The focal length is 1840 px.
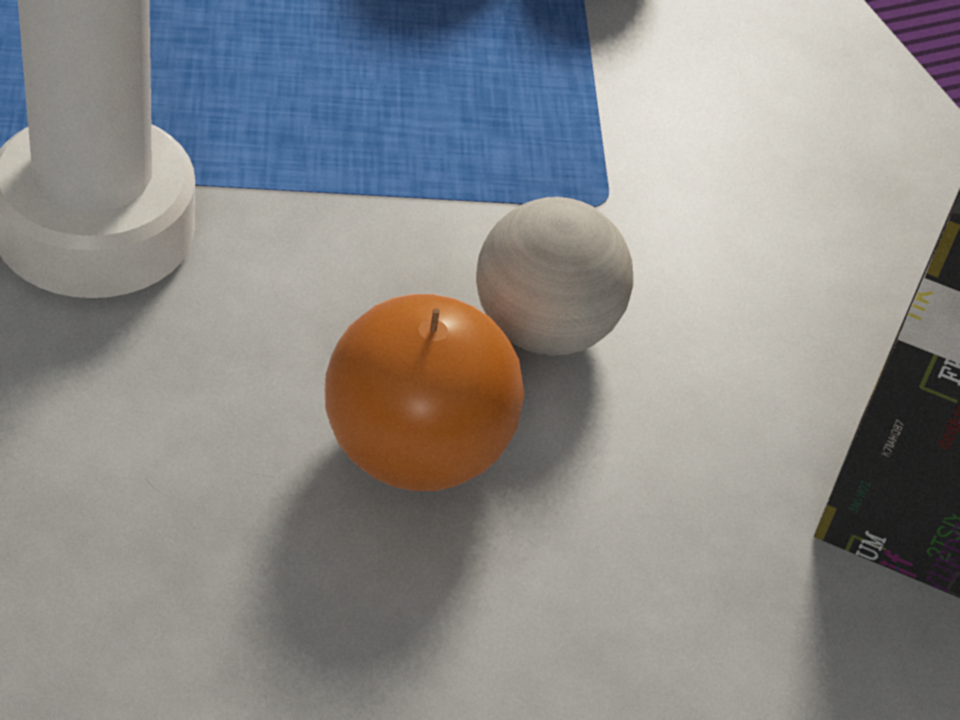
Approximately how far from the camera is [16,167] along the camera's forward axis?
73.5cm

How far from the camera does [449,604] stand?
2.176ft

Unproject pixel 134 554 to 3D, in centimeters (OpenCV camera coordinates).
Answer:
(-12.4, 7.0, 66.1)

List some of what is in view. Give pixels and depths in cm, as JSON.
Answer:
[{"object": "ball", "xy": [555, 276], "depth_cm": 70.4}]

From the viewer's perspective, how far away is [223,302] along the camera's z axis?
2.455ft

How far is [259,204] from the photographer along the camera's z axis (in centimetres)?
78.9

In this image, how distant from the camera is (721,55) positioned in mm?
897

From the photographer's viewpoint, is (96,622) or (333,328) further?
(333,328)

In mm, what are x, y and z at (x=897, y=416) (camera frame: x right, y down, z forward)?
(146, 20, 643)

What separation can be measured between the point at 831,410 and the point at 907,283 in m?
0.089

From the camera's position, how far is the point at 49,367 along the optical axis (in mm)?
714

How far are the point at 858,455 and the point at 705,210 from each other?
190 millimetres

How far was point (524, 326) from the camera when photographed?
716 mm

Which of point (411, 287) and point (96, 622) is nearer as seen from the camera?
point (96, 622)

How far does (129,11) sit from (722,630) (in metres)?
0.311

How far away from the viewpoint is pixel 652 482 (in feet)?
2.337

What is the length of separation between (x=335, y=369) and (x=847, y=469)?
0.625 feet

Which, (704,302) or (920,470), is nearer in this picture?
(920,470)
